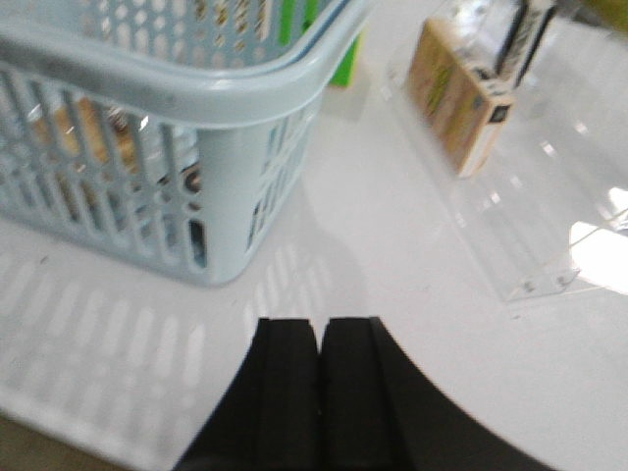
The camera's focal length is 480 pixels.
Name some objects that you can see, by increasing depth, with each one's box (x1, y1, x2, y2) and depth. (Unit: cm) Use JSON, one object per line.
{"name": "light blue plastic basket", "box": [0, 0, 371, 285], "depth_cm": 23.7}
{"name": "clear acrylic box", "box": [383, 0, 628, 301], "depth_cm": 46.2}

